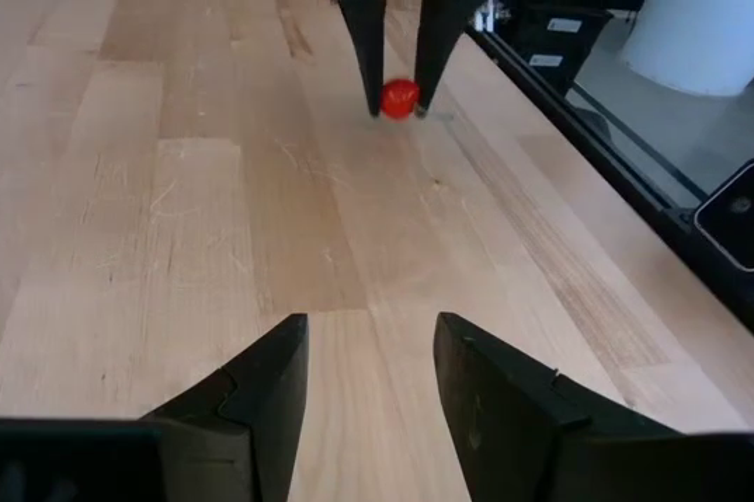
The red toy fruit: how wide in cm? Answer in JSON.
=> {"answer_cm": 2.0}
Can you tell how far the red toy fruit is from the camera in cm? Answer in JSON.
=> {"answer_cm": 26.8}
